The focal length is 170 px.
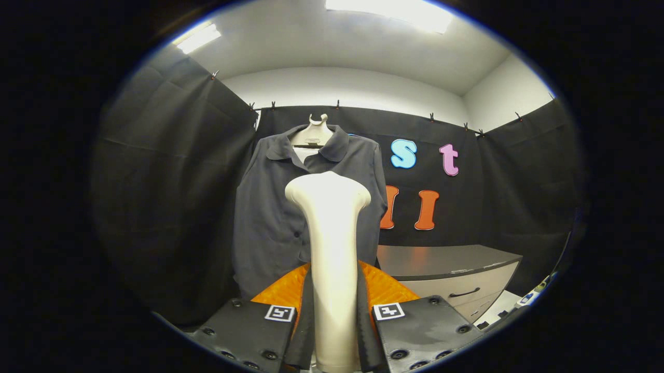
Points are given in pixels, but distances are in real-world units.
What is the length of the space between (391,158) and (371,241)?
88.7 cm

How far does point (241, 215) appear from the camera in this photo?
0.437 m

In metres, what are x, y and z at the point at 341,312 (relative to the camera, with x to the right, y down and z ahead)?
(0.003, 0.082, 0.078)

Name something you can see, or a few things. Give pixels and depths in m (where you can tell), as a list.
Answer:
- steamer (331, 248): 0.116 m
- pale hanger (314, 132)
- shirt (270, 207): 0.464 m

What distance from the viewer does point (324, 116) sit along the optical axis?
21.15 inches

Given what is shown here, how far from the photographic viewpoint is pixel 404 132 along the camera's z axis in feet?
3.784

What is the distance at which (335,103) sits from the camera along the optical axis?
4.392 feet

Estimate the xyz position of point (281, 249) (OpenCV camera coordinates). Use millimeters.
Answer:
(-151, 179, 433)

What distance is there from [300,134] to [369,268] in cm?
53.6

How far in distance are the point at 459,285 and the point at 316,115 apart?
1.512 meters

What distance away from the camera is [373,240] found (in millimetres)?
413

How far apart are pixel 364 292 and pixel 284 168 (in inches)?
18.23

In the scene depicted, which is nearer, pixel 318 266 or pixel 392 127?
pixel 318 266

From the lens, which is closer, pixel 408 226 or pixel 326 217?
pixel 326 217

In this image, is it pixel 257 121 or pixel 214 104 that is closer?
pixel 214 104

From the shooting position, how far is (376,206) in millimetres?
436

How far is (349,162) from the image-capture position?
483 mm

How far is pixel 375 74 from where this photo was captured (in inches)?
71.75
